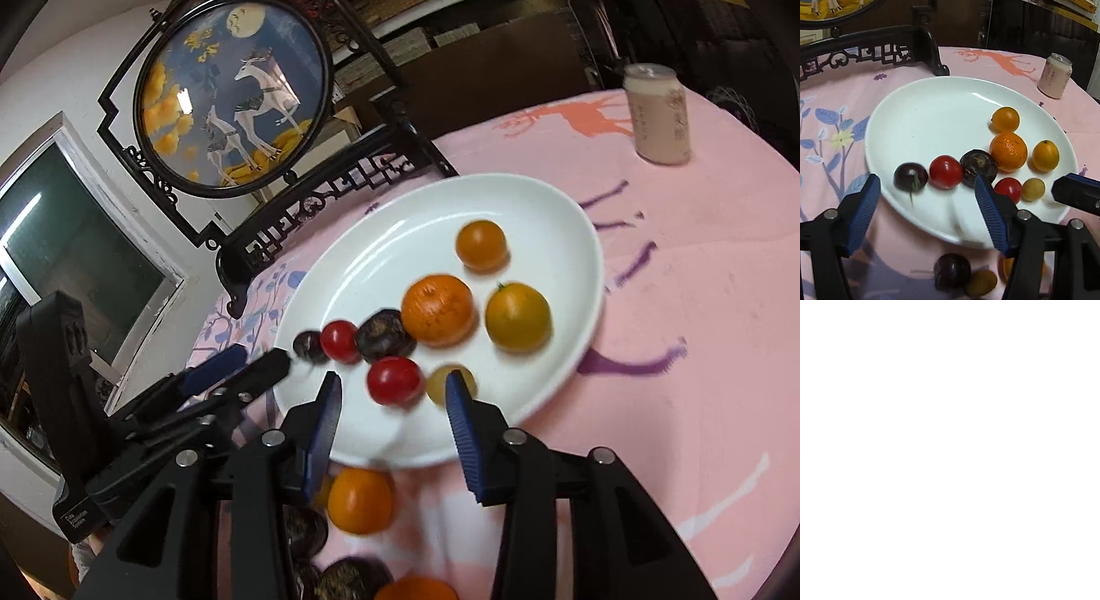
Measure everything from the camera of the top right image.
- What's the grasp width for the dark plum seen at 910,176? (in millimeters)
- Roughly 30 millimeters.
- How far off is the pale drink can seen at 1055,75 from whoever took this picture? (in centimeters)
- About 33.0 centimeters from the camera.
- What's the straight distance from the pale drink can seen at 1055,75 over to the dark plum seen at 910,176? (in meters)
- approx 0.363 meters
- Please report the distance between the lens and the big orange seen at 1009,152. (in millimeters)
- 184 millimeters or so.
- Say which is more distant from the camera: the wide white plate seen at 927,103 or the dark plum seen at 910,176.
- I'd go with the wide white plate.
